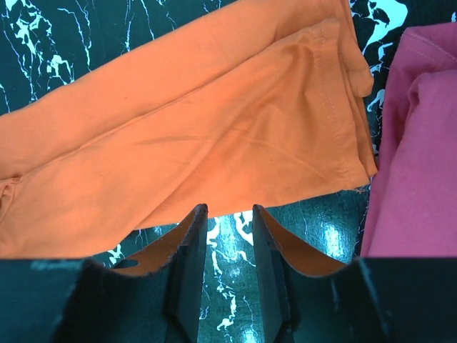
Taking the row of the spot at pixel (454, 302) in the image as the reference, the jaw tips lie above it.
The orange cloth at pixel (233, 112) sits 0.109 m from the gripper's fingertips.
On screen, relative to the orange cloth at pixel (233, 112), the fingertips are lower.
